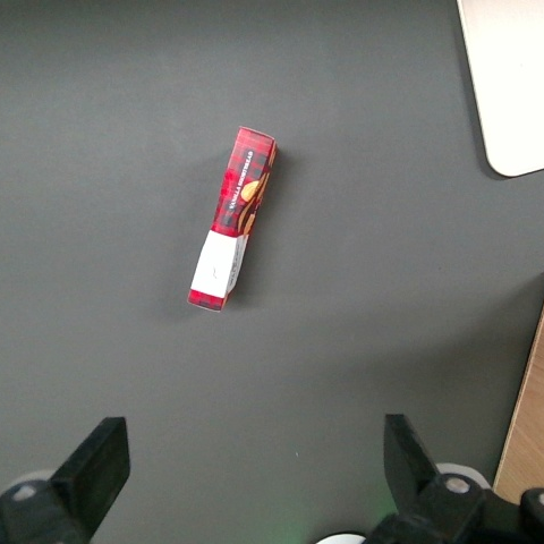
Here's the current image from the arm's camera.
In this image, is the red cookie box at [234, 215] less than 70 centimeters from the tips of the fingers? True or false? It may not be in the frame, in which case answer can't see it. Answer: True
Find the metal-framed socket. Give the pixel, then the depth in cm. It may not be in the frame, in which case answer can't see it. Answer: can't see it
